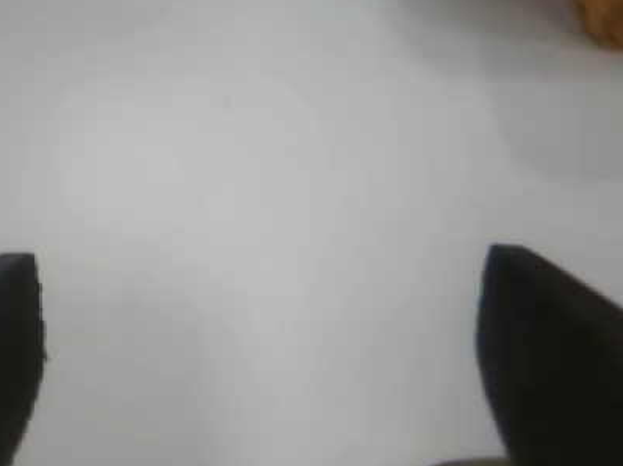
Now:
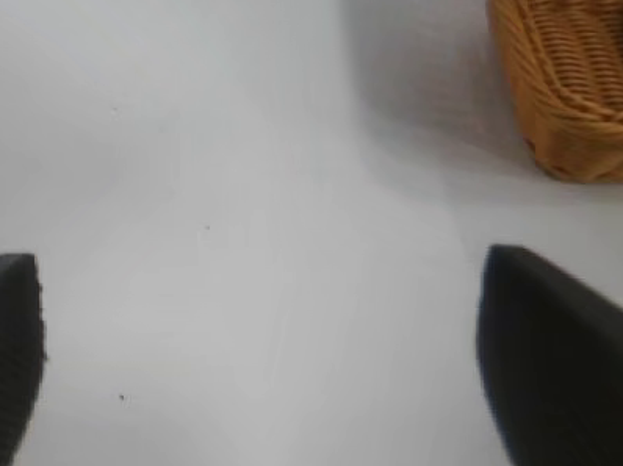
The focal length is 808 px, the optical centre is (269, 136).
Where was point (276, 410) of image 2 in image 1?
[287, 295]
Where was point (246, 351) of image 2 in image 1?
[257, 232]
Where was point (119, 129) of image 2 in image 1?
out of view
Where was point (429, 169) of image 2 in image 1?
[464, 33]
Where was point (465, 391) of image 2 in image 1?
hidden
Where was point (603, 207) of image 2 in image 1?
out of view
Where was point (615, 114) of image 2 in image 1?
out of view
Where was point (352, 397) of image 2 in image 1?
[368, 284]
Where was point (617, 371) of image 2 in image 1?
on the gripper
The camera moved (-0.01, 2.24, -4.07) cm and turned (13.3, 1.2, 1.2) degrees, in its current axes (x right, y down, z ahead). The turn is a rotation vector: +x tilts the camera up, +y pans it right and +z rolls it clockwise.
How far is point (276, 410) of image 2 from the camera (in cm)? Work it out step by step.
Same point in image 1: (287, 295)
Lens distortion: small
Without the rotation = (287, 295) rotated by (-13.3, -1.2, -1.2) degrees = (276, 503)
Parallax in y = 503 - 410 = 93 px
Pixels from centre = 503 - 136 = 367 px
Depth = (focal length * move down - pixels from centre * move ahead) / parallax = (808 * 2.24 - 367 * (-4.07)) / 93 = (1809.92 - (-1493.69)) / 93 = 3303.61 / 93 = 35.5 cm
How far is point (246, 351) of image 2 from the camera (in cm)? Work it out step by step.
Same point in image 1: (257, 232)
Lens distortion: small
Without the rotation = (257, 232) rotated by (-13.3, -1.2, -1.2) degrees = (243, 432)
Parallax in y = 432 - 351 = 81 px
Pixels from centre = 432 - 136 = 296 px
Depth = (focal length * move down - pixels from centre * move ahead) / parallax = (808 * 2.24 - 296 * (-4.07)) / 81 = (1809.92 - (-1204.72)) / 81 = 3014.64 / 81 = 37.2 cm
